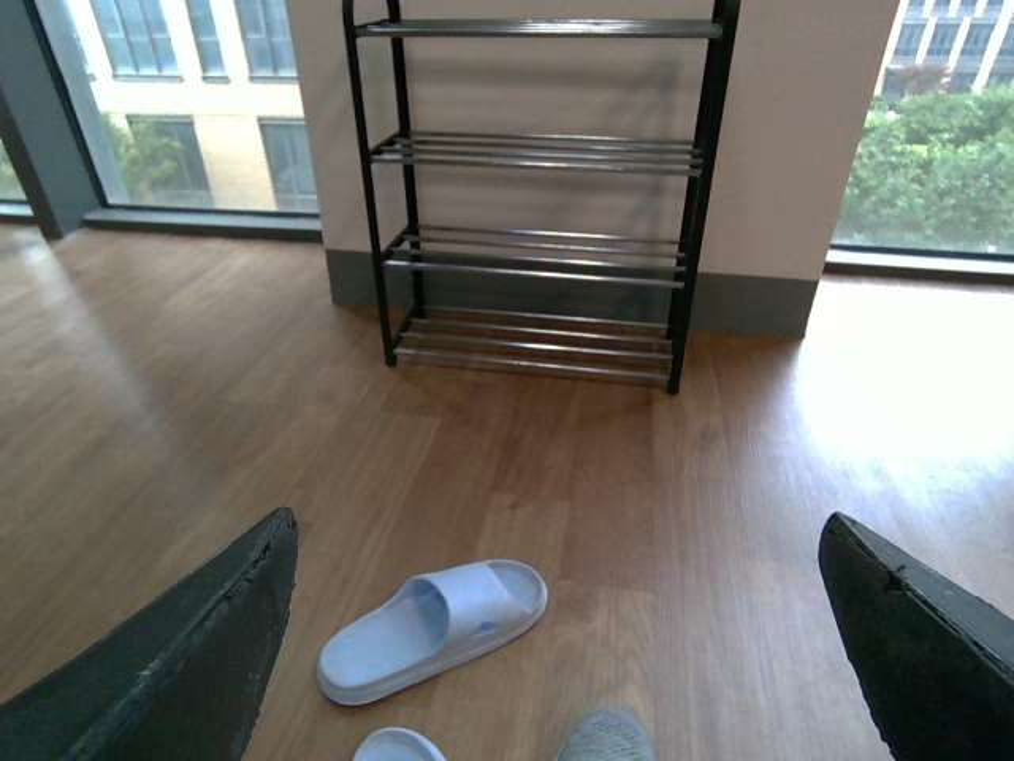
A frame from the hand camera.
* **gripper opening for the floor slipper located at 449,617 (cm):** 10
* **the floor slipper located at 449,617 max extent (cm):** 25
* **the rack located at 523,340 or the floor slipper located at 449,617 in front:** floor slipper
